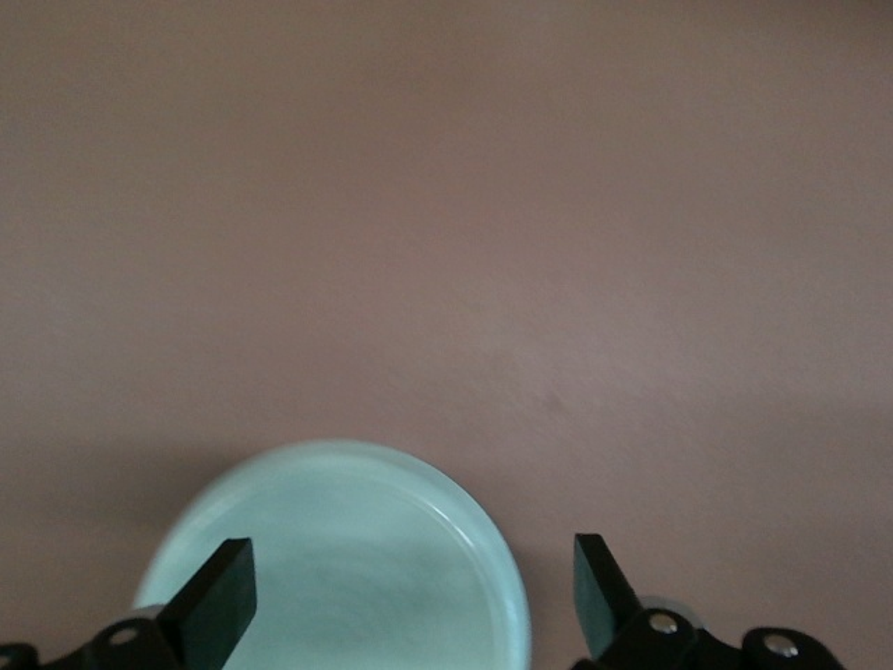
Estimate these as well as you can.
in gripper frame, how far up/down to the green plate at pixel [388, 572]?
It's 5.4 centimetres down.
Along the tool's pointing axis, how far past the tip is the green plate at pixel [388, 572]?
8.3 centimetres forward.
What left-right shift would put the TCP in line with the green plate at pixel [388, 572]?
Approximately 1.9 centimetres to the left.
